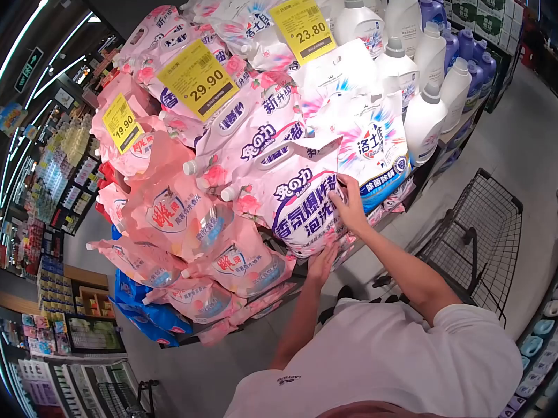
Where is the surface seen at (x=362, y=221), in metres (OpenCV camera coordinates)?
(0.202, 0.031, 0.495)

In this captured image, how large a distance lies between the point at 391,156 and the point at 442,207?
1250mm

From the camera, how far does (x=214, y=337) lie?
1.051 metres

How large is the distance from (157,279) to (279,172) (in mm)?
482

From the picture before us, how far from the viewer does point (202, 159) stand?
17.04 inches

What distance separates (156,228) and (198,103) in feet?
1.110

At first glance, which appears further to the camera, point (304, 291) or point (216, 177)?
point (304, 291)

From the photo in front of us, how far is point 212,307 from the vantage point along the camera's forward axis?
2.165 ft

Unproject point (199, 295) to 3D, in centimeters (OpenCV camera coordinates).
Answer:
(-26.9, 29.4, 65.2)

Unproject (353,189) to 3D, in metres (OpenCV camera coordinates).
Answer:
(0.187, -0.048, 0.518)

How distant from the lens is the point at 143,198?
1.408 feet

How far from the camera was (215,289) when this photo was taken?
26.64 inches

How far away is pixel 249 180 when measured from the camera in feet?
1.651

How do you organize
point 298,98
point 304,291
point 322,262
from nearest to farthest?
point 298,98, point 304,291, point 322,262

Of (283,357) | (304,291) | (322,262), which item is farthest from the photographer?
(322,262)

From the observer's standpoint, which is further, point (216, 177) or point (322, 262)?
point (322, 262)

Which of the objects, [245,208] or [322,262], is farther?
[322,262]

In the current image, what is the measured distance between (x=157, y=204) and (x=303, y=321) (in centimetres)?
46.7

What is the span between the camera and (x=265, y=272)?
0.633 m

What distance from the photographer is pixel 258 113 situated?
475 millimetres

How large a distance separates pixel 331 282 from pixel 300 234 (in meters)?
1.027

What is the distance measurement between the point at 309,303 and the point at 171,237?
40.2 cm

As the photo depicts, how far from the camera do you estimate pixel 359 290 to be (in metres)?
1.390
